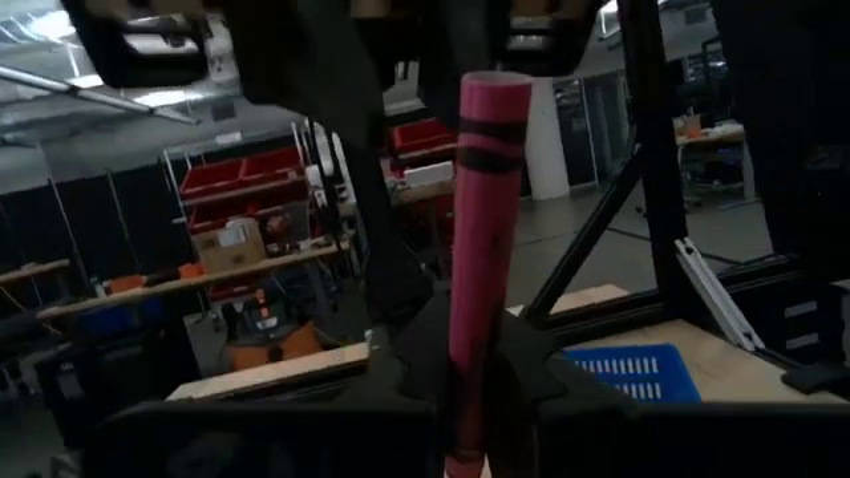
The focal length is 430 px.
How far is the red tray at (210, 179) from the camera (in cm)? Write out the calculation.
Physical size ≈ 47.5 cm
Edges: (181, 186), (240, 172)
Apparent size = √((240 - 181)² + (186 - 172)²) = 61 px
Depth = focal length · physical size / apparent size = 430 · 47.5 / 61 = 334.8 cm
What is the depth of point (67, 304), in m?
2.579
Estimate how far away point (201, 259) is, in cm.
246.3
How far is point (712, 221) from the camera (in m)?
3.703
